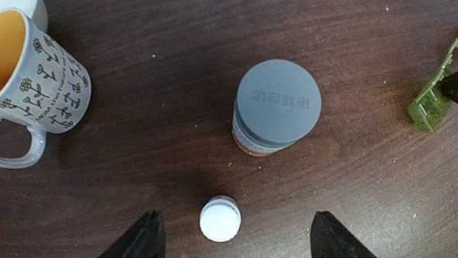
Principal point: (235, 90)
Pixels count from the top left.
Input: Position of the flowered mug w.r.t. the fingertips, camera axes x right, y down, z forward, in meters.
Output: (-0.158, -0.056, 0.070)
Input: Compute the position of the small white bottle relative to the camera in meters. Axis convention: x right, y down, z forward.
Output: (-0.010, 0.090, 0.175)
